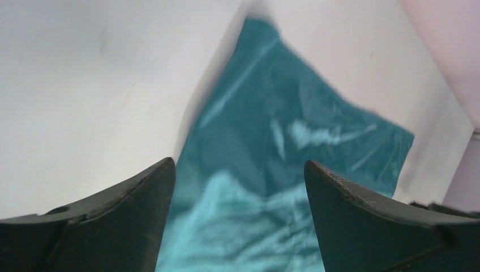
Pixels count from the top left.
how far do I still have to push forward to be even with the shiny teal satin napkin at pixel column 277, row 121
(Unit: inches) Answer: 4.0
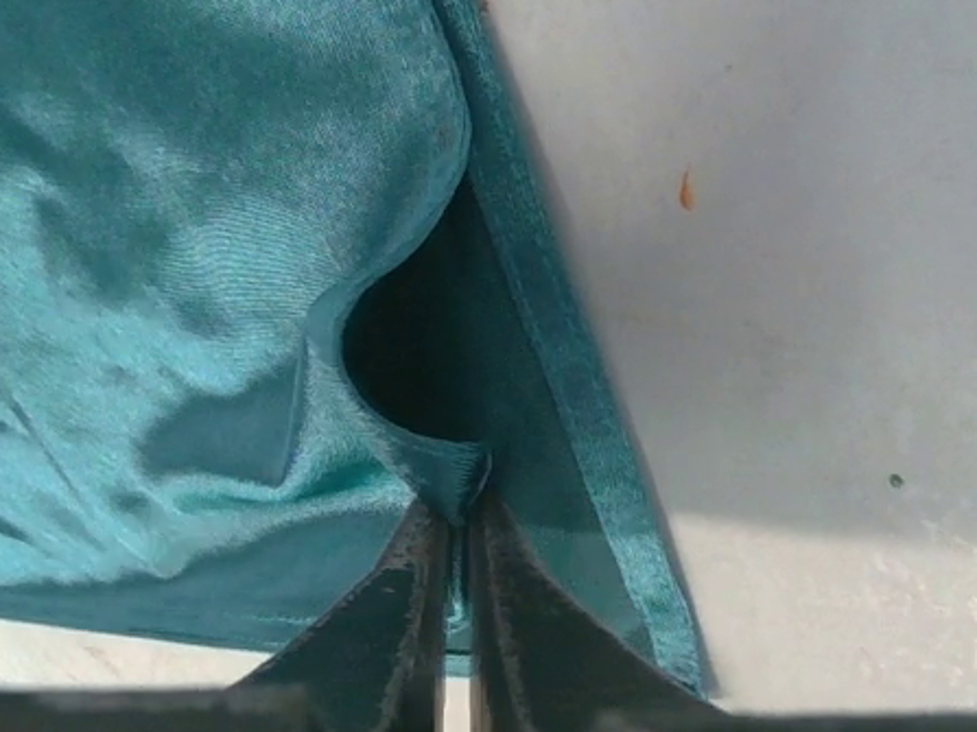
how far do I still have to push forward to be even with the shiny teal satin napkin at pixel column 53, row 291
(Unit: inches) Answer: 1.9
